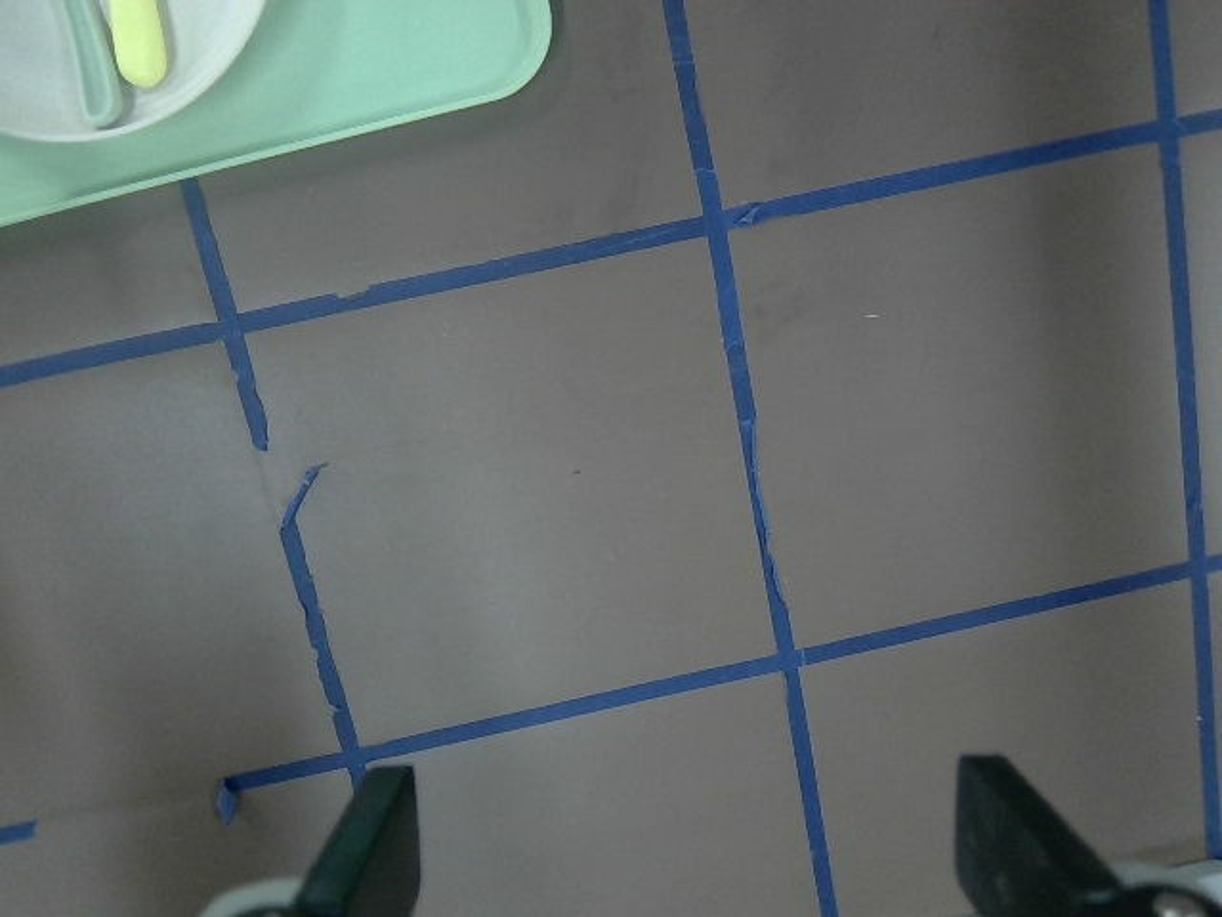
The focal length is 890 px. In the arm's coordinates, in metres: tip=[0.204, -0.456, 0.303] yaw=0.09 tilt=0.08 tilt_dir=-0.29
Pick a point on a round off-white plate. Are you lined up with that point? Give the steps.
Round off-white plate: pixel (205, 29)
Going straight down, the gripper lands at: (602, 495)
Offset right in the picture ≈ -0.176 m
Offset up in the picture ≈ 0.226 m
Picture right, in the arm's axes = (cos(yaw), sin(yaw)) = (cos(0.09), sin(0.09)) = (0.996, 0.090)
Picture up, in the arm's axes = (-sin(yaw), cos(yaw)) = (-0.090, 0.996)
Move = offset right × picture right + offset up × picture up = -0.176 × (0.996, 0.090) + 0.226 × (-0.090, 0.996) = (-0.196, 0.209) m
Goal = tip + move = (0.204, -0.456) + (-0.196, 0.209) = (0.008, -0.247) m
Distance to move = √((-0.196)² + 0.209²) = 0.287 m
Lined up (within 0.02 m)? 0.287 ≥ 0.02, so no
